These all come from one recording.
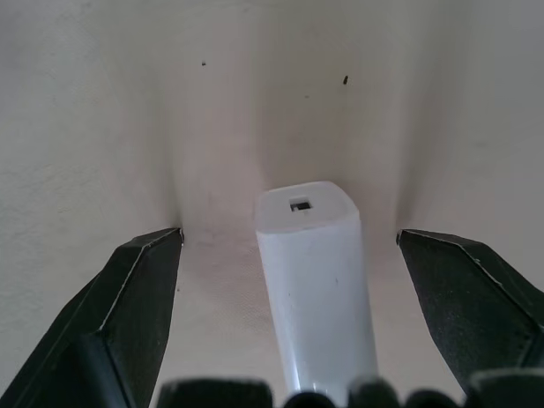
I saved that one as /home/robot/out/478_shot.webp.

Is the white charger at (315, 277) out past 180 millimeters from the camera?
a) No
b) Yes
a
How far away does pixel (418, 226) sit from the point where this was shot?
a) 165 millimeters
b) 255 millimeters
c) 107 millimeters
c
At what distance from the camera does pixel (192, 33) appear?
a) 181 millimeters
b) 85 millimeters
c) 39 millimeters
b
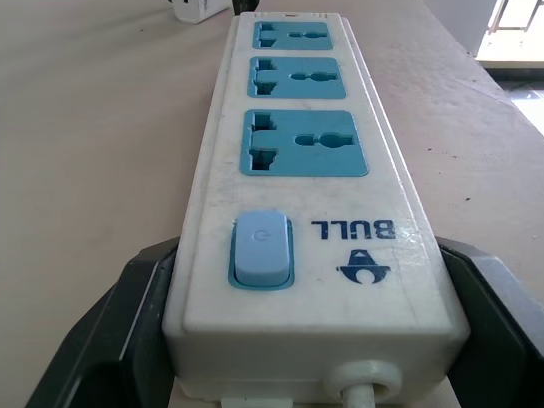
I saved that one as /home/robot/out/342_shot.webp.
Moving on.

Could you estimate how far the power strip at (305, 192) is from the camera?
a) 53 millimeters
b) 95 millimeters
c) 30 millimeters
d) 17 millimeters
b
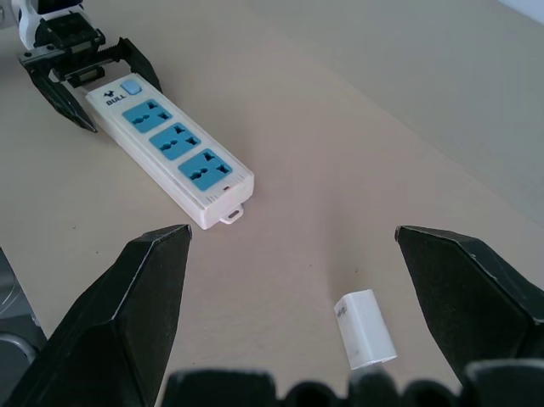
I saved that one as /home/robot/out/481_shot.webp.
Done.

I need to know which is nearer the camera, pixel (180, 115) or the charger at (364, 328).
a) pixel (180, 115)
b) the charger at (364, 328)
b
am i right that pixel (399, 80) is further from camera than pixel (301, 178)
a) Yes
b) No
a
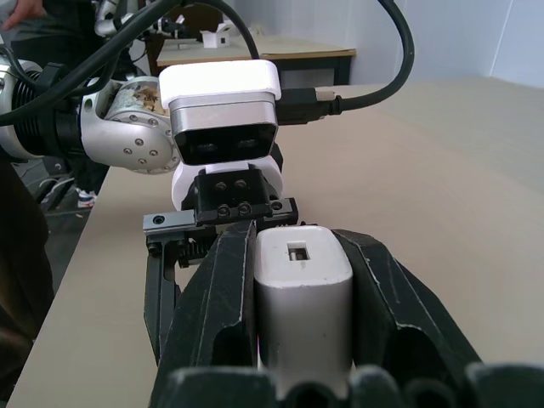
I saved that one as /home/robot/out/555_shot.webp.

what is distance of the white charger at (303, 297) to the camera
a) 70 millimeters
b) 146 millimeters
a
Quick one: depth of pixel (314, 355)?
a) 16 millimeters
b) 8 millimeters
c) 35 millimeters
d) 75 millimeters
d
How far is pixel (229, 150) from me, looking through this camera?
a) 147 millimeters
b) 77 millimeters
a
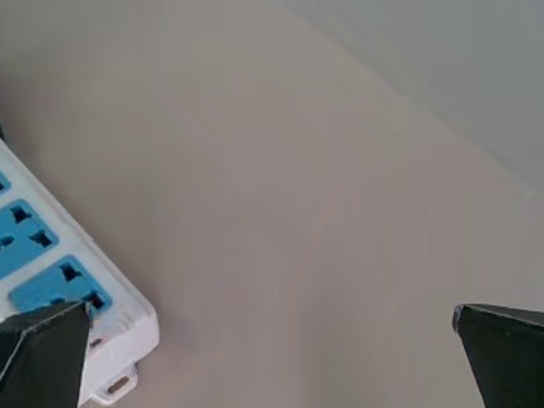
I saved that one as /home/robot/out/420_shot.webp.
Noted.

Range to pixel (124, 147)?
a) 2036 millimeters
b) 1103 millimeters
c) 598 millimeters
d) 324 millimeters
d
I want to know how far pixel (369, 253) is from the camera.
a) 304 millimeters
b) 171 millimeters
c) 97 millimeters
a
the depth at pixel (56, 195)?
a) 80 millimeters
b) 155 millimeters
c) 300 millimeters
c
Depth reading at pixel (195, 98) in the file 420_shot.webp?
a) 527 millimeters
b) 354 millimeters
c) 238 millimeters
b
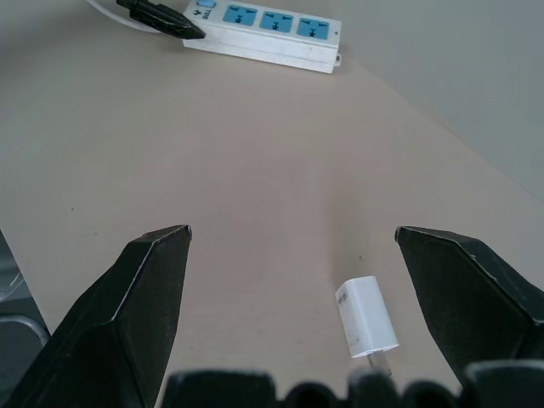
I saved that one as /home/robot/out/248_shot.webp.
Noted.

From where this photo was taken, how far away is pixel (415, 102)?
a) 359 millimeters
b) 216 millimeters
a
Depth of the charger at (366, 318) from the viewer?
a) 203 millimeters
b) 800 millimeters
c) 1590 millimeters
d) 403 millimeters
a
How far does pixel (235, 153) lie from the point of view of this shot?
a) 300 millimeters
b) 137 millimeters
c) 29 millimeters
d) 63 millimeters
a
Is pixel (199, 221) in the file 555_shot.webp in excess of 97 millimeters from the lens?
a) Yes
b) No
a
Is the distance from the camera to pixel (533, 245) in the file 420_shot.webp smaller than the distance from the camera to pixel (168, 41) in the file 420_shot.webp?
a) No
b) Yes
b
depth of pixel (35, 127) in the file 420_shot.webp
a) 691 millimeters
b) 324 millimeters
b
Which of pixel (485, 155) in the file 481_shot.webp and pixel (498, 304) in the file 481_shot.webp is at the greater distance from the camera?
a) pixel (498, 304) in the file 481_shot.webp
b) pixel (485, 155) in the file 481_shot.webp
b
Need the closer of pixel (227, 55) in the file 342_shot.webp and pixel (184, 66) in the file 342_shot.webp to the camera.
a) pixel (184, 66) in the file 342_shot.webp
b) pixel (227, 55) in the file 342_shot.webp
b
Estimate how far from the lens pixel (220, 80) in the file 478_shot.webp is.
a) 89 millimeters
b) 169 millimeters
a
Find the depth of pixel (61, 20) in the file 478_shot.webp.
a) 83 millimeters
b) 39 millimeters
a
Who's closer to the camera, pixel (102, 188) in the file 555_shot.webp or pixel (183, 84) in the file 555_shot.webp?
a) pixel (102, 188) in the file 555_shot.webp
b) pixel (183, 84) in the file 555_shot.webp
b
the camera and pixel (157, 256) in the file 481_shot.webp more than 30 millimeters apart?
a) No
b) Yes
b
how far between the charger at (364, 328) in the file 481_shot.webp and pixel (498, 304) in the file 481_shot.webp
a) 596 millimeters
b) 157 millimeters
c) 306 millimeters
b
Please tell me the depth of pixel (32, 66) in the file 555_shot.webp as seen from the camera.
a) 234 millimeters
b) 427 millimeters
a
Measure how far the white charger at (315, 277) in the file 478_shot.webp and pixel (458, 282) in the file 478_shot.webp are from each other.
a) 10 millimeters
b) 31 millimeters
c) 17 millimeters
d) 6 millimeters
b
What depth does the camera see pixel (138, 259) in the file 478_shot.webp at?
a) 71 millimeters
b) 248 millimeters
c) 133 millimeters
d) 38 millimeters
a
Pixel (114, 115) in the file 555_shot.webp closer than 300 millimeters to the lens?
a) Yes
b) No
a
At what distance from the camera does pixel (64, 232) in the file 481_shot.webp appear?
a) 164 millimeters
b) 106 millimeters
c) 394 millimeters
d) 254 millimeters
d
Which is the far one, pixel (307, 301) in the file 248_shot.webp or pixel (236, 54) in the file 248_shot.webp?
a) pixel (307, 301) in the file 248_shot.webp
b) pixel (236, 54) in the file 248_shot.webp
b
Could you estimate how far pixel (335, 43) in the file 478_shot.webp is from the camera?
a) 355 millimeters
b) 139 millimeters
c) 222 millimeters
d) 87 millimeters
d
